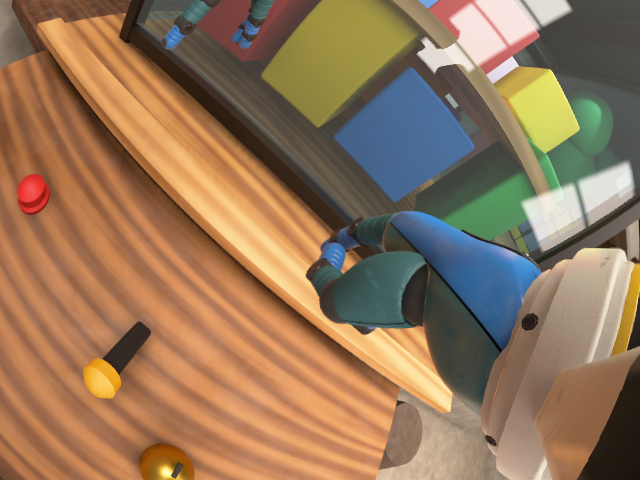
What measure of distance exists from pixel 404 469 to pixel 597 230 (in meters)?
1.992

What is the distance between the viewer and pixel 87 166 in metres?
0.260

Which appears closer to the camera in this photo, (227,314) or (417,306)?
(417,306)

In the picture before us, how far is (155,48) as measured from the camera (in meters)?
0.324

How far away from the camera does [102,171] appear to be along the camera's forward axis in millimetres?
276

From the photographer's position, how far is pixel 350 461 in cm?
31.7

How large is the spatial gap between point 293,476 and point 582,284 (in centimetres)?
40.3

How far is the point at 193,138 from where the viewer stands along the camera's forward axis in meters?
0.353

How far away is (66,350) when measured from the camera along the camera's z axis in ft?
0.547

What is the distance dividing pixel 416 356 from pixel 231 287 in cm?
38.3

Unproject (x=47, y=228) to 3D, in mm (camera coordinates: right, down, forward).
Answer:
(-341, -14, 195)

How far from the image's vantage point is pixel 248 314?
34.7 cm

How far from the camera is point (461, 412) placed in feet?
5.403

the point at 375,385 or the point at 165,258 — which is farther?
the point at 375,385

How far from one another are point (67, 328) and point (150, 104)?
0.349 m

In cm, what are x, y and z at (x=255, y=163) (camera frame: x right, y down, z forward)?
(-11.0, -13.0, 42.0)

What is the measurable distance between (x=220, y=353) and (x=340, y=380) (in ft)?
0.683

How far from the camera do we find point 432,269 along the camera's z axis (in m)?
0.076

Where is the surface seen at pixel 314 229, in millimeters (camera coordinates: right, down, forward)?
(-9, -18, 441)

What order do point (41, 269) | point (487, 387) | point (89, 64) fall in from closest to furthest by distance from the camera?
point (487, 387) < point (41, 269) < point (89, 64)

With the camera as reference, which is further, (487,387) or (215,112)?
(215,112)

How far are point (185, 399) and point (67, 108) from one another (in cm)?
49.5

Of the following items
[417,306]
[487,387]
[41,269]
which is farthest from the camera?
[41,269]
